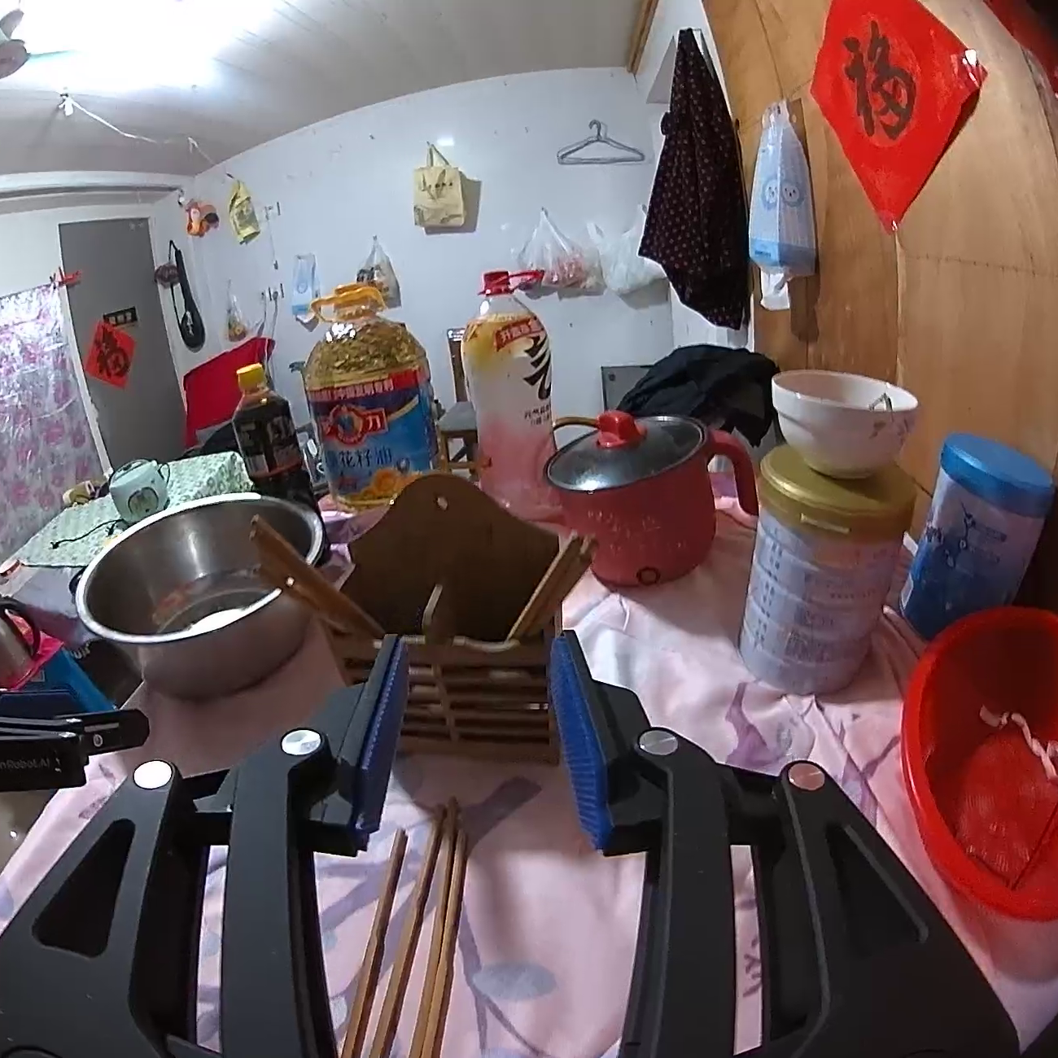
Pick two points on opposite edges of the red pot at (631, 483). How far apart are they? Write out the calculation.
True span ≈ 16.3 cm
Opposite edges: (640, 418), (667, 580)
Span in pixels = √((667 − 640)² + (580 − 418)²) = 164 px
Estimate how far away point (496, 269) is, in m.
2.304
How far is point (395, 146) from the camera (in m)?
2.048
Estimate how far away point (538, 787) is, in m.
0.310
